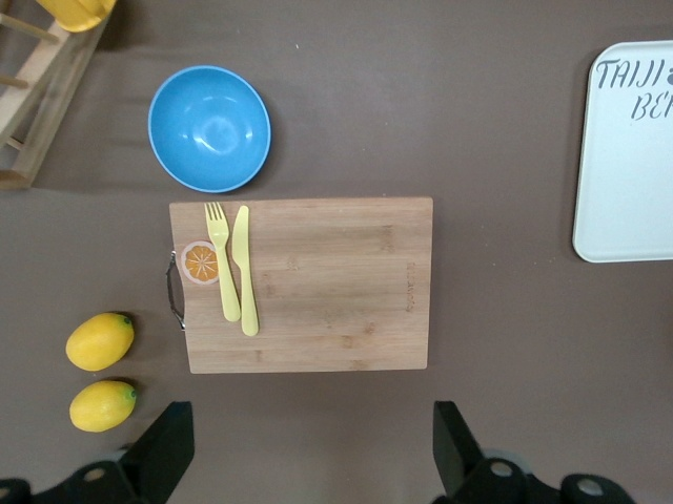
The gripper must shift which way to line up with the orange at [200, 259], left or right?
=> Left
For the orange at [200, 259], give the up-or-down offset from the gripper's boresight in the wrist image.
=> Up by 2.7 centimetres
